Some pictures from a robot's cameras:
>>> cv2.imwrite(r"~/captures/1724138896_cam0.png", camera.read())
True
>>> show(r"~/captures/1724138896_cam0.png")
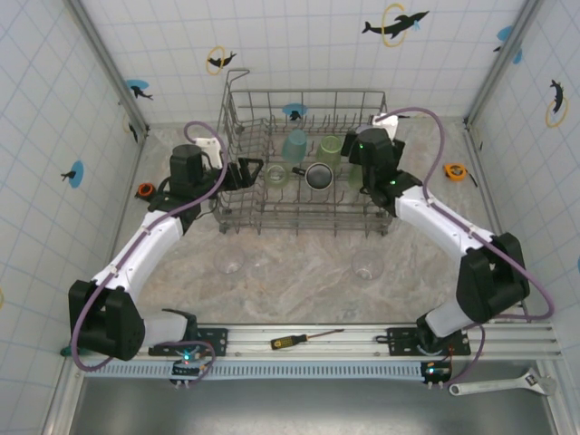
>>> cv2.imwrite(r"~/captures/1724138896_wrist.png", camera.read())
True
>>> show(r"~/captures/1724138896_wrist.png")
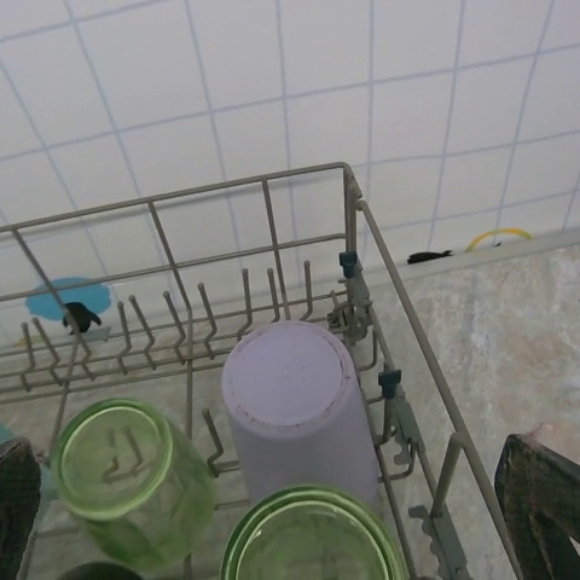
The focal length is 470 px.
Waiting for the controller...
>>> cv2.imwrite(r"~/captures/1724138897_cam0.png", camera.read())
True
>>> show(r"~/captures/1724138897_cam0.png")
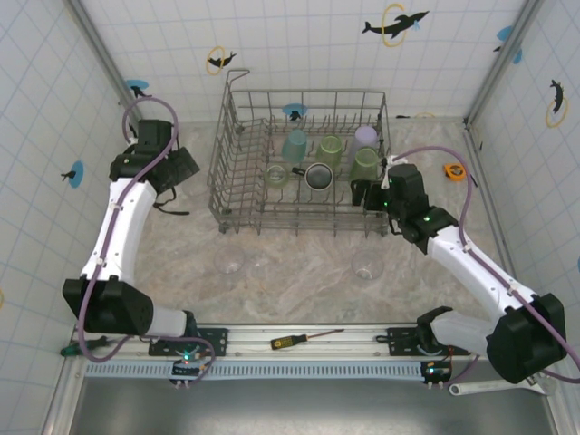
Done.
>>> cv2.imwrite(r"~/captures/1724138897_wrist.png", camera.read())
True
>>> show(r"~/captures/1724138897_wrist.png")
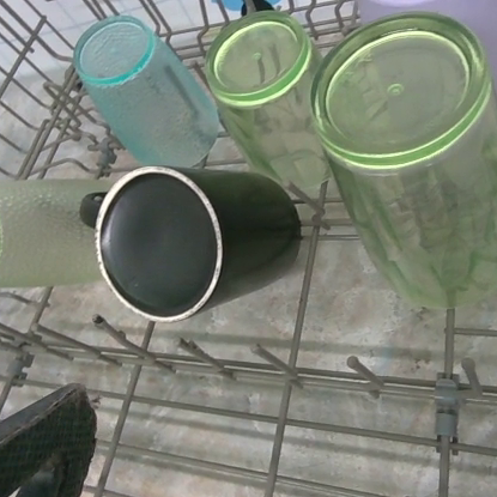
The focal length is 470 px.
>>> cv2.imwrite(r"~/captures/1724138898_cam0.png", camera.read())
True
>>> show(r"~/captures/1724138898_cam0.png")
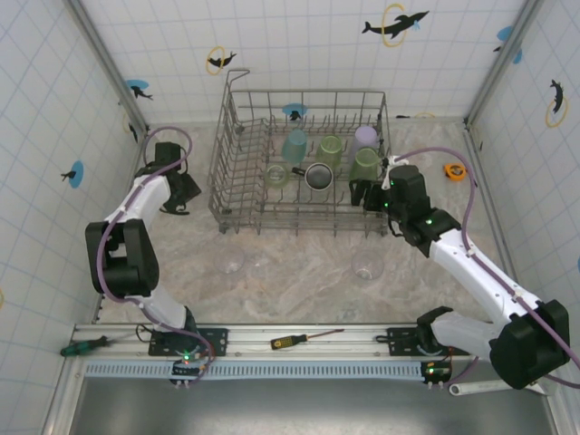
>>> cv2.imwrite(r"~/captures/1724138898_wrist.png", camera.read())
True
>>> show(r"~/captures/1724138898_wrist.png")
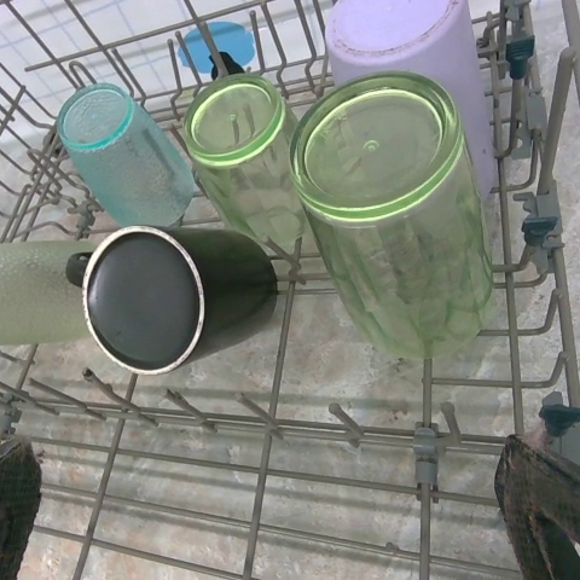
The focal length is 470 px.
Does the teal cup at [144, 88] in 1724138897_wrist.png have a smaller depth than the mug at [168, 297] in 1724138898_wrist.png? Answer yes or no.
no
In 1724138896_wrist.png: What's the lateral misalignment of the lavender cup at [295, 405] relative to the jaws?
right: 1.3 cm
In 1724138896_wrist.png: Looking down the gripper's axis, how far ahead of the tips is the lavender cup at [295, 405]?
9.0 cm
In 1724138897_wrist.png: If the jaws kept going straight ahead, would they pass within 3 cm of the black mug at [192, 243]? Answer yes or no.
no
